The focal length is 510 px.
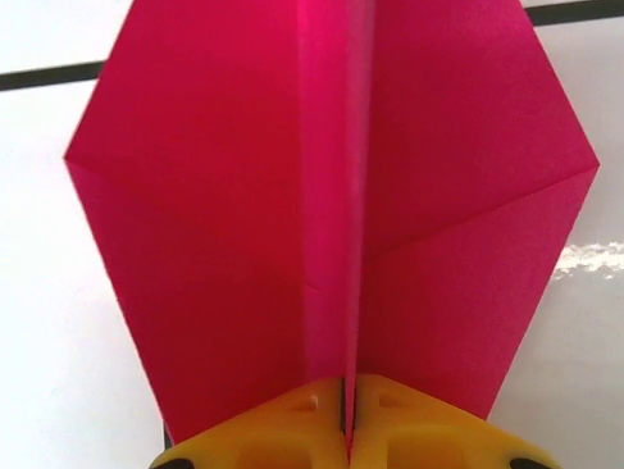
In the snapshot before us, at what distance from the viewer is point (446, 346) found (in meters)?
0.093

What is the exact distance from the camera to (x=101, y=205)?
0.107m

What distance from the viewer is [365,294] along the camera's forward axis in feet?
0.315

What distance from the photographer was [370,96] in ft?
0.312

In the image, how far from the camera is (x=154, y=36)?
0.104 m

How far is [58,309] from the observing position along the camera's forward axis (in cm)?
11.3

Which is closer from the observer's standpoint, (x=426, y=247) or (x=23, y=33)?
(x=426, y=247)

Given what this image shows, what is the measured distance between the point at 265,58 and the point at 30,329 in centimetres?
7.8

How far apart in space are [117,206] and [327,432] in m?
0.064

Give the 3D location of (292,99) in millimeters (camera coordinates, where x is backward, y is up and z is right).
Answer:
(-99, 27, -4)

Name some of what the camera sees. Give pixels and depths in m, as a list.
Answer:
- magenta-pink paper plane (338, 163): 0.098 m

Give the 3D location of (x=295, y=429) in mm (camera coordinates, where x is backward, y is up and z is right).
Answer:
(-72, -27, -2)

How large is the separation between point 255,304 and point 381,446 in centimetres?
4.2

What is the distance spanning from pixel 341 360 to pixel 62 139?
0.252 feet

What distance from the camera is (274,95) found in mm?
100

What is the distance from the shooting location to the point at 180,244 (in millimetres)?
103

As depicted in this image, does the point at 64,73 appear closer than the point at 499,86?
No
